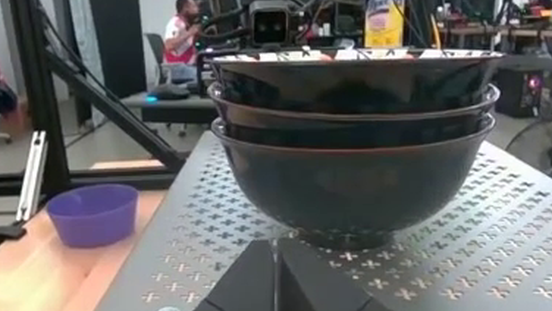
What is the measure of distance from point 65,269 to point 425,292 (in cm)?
44.9

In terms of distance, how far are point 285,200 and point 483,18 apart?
6.156m

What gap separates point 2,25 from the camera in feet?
17.307

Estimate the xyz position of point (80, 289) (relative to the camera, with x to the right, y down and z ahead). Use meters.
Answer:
(-0.202, 0.139, 0.467)

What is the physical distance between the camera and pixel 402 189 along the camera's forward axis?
6.82 inches

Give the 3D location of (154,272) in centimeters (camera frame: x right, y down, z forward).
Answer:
(-5.2, 5.0, 19.6)

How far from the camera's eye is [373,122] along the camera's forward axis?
15.8 cm

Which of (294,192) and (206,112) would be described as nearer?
(294,192)

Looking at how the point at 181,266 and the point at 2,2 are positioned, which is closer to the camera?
the point at 181,266

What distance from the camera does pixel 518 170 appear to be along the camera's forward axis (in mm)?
309

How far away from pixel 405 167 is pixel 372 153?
0.014m

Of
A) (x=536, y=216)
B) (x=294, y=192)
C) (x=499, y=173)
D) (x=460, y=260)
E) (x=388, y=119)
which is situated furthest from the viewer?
(x=499, y=173)

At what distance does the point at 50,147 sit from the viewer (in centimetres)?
73.6

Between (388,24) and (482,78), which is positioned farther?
(388,24)

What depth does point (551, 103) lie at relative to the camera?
4655 millimetres

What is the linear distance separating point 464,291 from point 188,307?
0.100m

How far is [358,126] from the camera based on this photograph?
15.9 cm

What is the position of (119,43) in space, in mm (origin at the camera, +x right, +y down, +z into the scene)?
(-2013, -1439, 6011)

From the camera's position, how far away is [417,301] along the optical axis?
0.559 ft

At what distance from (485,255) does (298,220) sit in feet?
0.264

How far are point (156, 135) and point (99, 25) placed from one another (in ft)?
18.452

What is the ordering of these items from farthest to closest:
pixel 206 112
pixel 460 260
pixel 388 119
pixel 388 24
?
pixel 388 24 > pixel 206 112 > pixel 460 260 > pixel 388 119

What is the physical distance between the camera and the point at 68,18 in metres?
5.479
